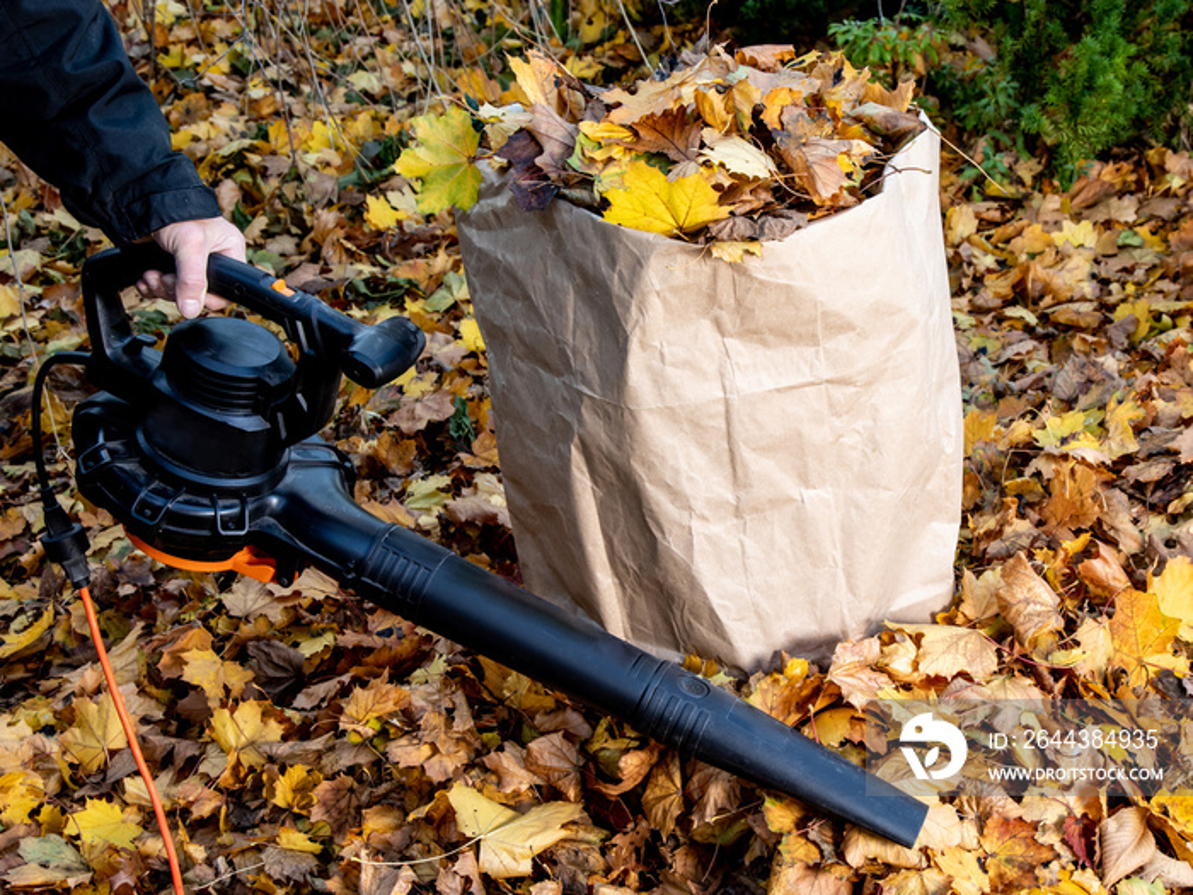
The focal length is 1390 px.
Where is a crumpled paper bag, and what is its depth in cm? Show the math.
Location: (730, 421)
Opposite edges: (484, 340), (960, 498)
Span in the image = sqrt((960 - 484)^2 + (498 - 340)^2) = 502 px
True span ≈ 44.8 cm
Distance from the camera = focal length * true span / span in the image = 1390 * 44.8 / 502 = 124.0 cm
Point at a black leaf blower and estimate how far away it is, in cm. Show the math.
Location: (299, 510)
Opposite edges: (87, 326), (905, 844)
Span in the image = sqrt((905 - 87)^2 + (844 - 326)^2) = 968 px
True span ≈ 85.9 cm
Distance from the camera = focal length * true span / span in the image = 1390 * 85.9 / 968 = 123.3 cm
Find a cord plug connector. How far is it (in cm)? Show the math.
Location: (65, 542)
Opposite edges: (45, 495), (84, 587)
Span in the image = sqrt((84 - 45)^2 + (587 - 495)^2) = 100 px
True span ≈ 9.3 cm
Distance from the camera = focal length * true span / span in the image = 1390 * 9.3 / 100 = 129.3 cm
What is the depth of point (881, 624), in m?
1.368
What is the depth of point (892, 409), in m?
1.245
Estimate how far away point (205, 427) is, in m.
1.207
